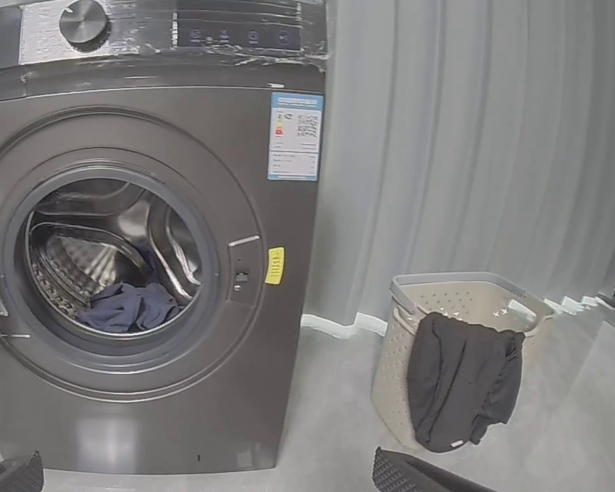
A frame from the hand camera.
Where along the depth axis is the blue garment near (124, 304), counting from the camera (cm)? 56.8 cm
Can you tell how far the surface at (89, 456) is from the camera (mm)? 525 mm
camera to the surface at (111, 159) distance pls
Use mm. 397 mm
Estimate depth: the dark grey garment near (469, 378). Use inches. 25.8 in
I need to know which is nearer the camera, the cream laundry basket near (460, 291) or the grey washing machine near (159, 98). the grey washing machine
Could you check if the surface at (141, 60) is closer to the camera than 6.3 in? nope
